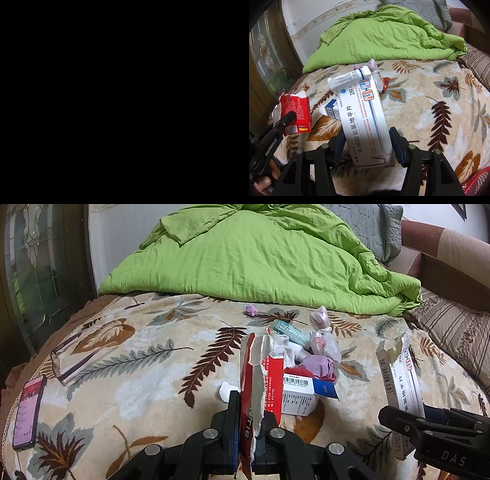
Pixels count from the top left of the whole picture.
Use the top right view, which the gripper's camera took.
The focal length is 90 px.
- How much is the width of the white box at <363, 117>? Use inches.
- 2.0 in
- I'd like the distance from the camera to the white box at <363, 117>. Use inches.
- 4.0 in
